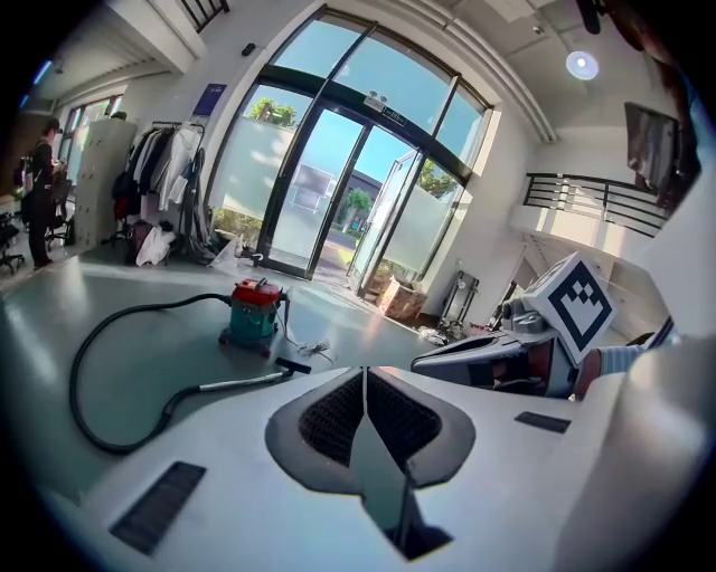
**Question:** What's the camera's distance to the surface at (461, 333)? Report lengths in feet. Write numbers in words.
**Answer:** Nine feet

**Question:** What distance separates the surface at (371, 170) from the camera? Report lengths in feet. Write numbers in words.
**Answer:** Seven feet

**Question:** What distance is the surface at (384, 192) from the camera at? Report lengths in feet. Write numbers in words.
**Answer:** Nine feet

